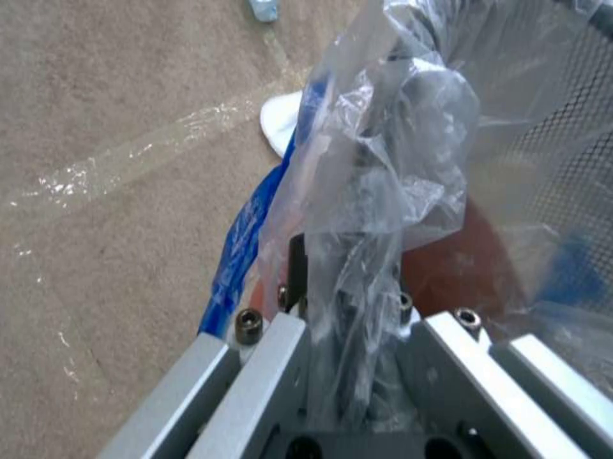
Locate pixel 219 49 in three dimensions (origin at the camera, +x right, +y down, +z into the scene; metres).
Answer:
(-0.171, -0.260, 0.598)

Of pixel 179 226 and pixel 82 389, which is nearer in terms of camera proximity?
pixel 82 389

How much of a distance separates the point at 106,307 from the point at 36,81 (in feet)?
0.773

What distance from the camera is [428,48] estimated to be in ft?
0.388

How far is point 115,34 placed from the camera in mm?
473

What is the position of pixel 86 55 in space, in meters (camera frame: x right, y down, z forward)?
(-0.314, -0.185, 0.435)

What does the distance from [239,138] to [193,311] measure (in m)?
0.252

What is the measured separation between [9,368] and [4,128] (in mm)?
204

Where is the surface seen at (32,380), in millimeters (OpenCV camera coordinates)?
(-272, 112, 303)

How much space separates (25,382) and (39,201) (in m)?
0.148

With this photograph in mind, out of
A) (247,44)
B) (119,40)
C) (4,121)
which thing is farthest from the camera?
(247,44)

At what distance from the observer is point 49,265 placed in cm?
33.8

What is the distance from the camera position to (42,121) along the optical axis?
0.377 m

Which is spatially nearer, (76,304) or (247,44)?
(76,304)

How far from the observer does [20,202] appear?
33.9cm

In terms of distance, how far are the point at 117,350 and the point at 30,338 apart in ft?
0.256

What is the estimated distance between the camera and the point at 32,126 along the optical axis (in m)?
0.369

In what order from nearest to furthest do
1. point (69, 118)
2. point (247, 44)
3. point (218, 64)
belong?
point (69, 118)
point (218, 64)
point (247, 44)

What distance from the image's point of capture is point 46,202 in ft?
1.161

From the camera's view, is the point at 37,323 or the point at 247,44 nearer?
the point at 37,323

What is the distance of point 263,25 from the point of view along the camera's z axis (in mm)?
706

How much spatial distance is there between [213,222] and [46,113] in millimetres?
227

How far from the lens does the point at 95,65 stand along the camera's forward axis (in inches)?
17.26
